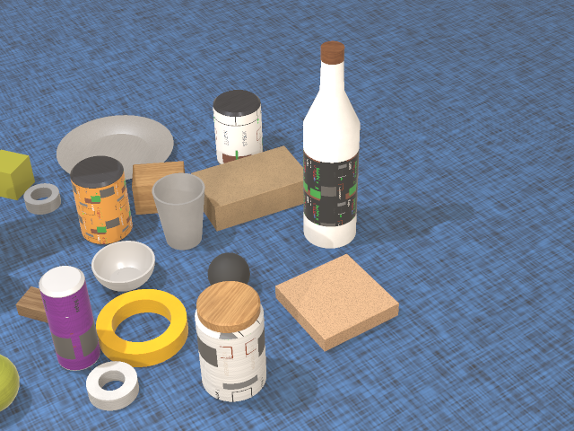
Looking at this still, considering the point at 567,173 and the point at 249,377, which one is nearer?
the point at 249,377

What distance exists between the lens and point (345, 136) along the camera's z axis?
119.7 cm

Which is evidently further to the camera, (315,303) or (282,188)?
(282,188)

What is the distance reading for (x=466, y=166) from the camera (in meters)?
1.458

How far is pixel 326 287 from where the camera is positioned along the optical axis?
121.5 cm

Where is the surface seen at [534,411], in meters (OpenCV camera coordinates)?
(0.290, 0.230, 1.080)

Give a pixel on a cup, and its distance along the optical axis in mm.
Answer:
(183, 215), 1265 mm

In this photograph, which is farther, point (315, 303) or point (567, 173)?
point (567, 173)

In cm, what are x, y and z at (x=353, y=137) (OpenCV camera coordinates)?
(8.8, -10.2, 120.7)

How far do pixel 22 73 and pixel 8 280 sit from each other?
0.573 m

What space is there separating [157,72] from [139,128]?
202 mm

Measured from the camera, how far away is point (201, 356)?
3.520ft

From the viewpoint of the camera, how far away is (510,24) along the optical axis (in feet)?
5.981

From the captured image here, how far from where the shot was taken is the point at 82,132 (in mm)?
1531

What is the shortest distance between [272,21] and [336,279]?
79.2 centimetres

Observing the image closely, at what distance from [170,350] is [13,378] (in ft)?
0.628

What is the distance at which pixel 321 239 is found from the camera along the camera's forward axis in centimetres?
130.4

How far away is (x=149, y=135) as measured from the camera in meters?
1.527
